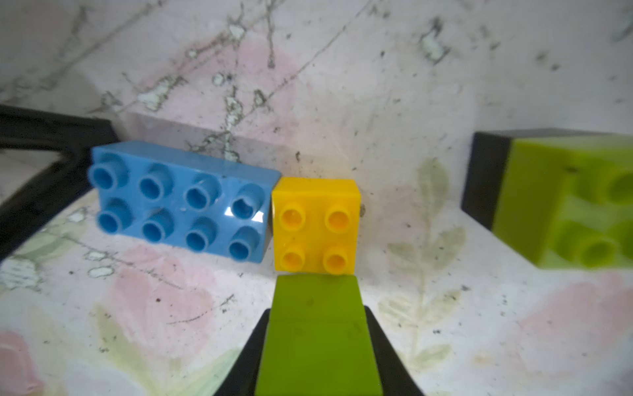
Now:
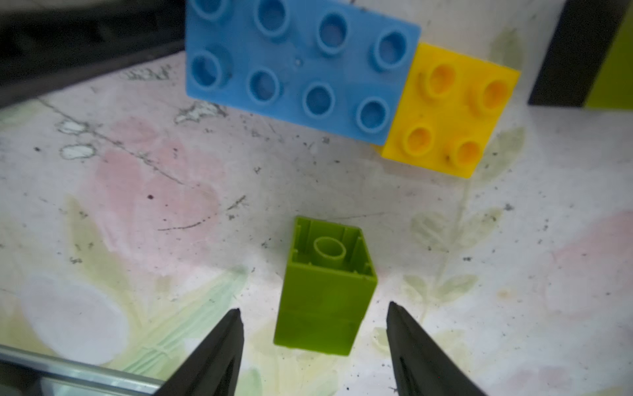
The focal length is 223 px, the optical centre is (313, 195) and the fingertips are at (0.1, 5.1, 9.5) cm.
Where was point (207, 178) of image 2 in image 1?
[202, 284]
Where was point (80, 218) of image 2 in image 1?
[105, 319]
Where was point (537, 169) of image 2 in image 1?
[484, 256]
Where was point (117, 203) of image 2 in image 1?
[133, 305]
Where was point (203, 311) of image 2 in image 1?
[209, 384]
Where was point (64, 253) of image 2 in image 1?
[94, 344]
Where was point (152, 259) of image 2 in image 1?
[164, 346]
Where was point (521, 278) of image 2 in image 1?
[493, 345]
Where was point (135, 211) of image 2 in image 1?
[147, 311]
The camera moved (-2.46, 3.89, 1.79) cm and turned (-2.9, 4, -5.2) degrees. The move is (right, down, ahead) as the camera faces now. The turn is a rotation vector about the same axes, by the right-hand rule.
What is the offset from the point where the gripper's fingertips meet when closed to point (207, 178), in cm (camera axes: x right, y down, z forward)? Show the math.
Same point in image 1: (202, 284)
Lens distortion: small, but non-square pixels can throw off triangulation
Depth by eye: about 9.8 cm
Right of the camera = (x - centre x) * depth / focal length = (207 - 313) * 9.8 / 223 = -4.7 cm
Down from the camera = (y - centre y) * depth / focal length = (178 - 195) * 9.8 / 223 = -0.7 cm
From the fingertips = (right, down, depth) - fingertips = (-4.7, -0.7, 9.8) - (0.1, 5.1, 9.5) = (-4.8, -5.8, 0.3) cm
Would the fingertips close on that exact spot? no
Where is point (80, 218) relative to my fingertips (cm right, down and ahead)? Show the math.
Same point in image 1: (105, 319)
Lens distortion: small, but non-square pixels can throw off triangulation
Depth by eye: about 10.6 cm
Right of the camera: about -11.2 cm
Down from the camera: about 1.0 cm
From the fingertips = (right, down, depth) - fingertips = (-11.2, 1.0, 10.6) - (0.1, 5.1, 9.5) = (-11.3, -4.1, 1.1) cm
Would the fingertips close on that exact spot? no
